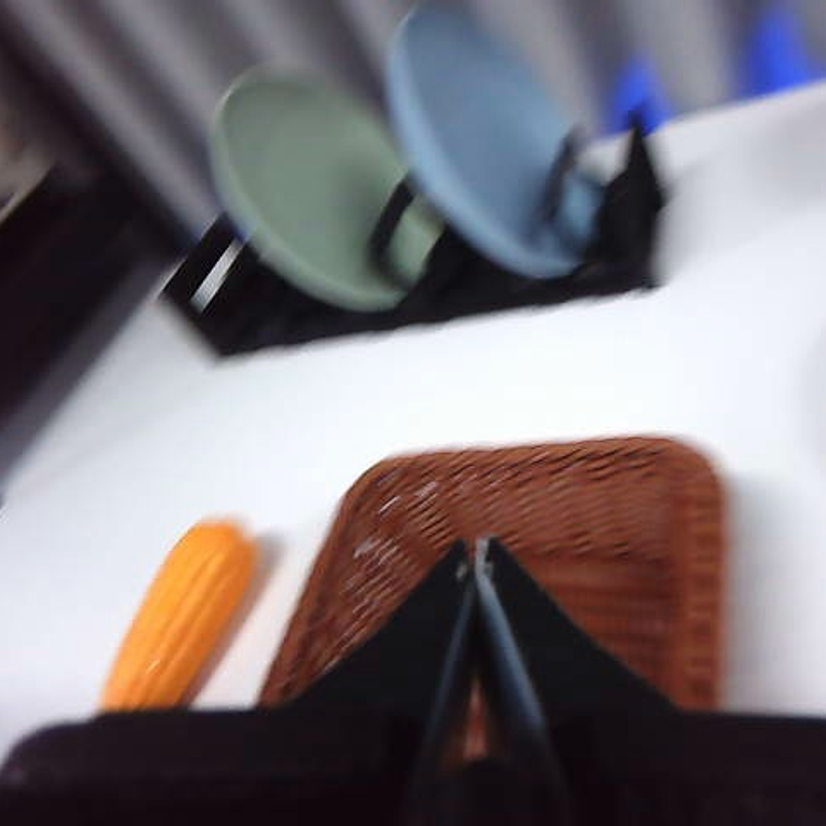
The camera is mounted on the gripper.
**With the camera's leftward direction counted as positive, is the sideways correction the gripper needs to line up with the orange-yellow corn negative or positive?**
positive

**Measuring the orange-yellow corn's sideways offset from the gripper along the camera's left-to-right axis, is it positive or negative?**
negative

